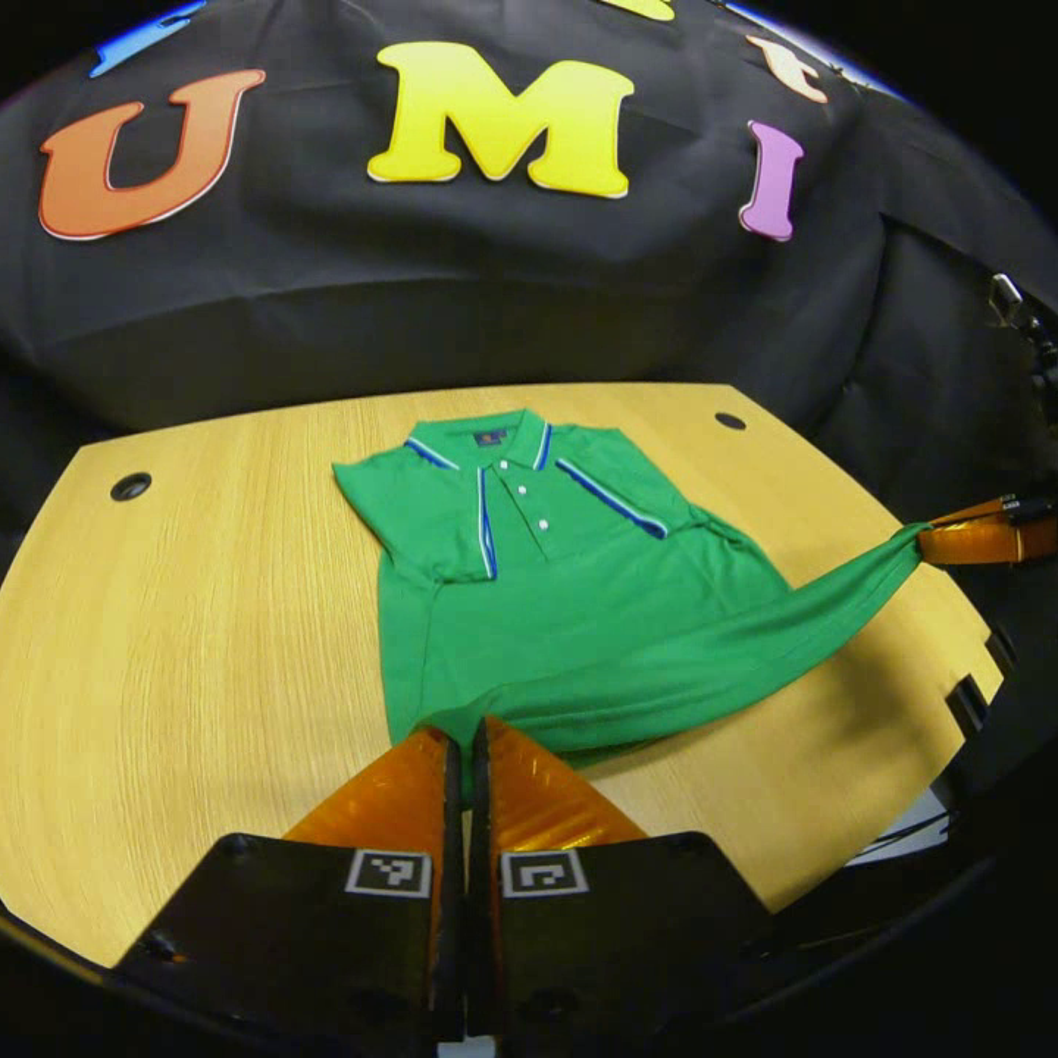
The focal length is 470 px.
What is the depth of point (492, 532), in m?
0.389
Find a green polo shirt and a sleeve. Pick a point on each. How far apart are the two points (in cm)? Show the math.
Green polo shirt: at (592, 614), depth ≈ 32.7 cm
Sleeve: at (410, 497), depth ≈ 41.3 cm
Offset across the image ≈ 17.6 cm
Depth offset = 41.3 - 32.7 = 8.6 cm
Distance = √(offset across the image² + depth offset²) = √(17.6² + 8.6²) = 19.6 cm
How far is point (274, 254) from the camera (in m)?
0.426
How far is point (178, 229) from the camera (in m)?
0.352
